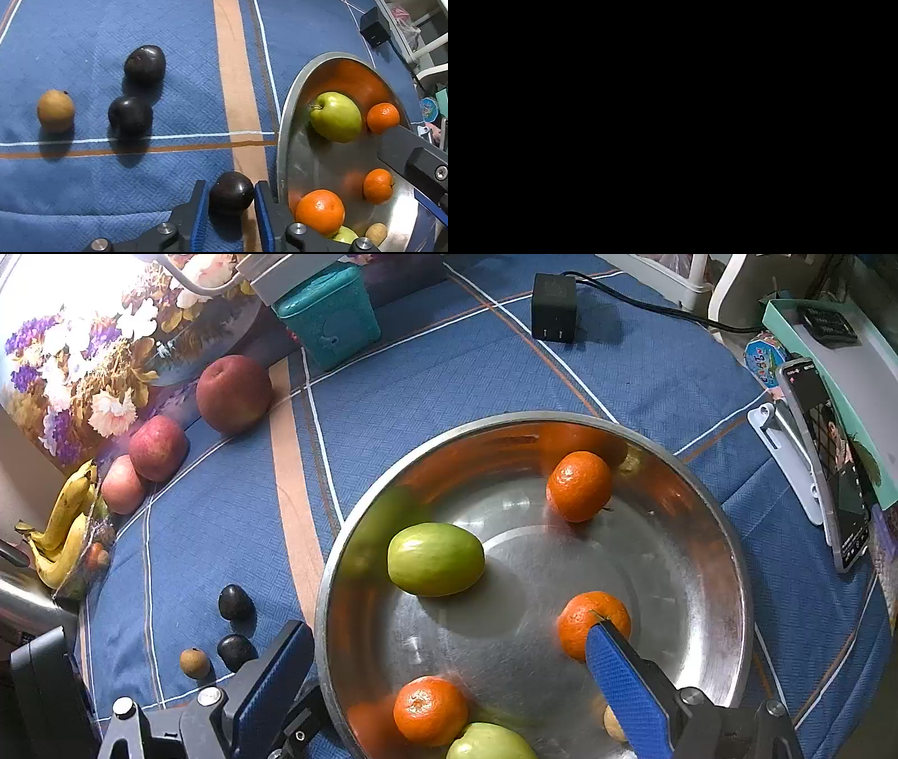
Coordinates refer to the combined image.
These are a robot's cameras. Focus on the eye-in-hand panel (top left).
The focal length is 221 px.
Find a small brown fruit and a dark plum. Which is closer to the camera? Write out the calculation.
Small brown fruit: pixel (55, 111), depth ≈ 9.3 cm
Dark plum: pixel (231, 196), depth ≈ 11.9 cm
Comparison: 9.3 < 11.9
Answer: small brown fruit
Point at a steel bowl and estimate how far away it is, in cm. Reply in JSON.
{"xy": [284, 148], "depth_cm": 12.7}
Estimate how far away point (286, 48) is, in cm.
19.5
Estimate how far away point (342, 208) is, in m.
0.137
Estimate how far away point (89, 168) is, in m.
0.111
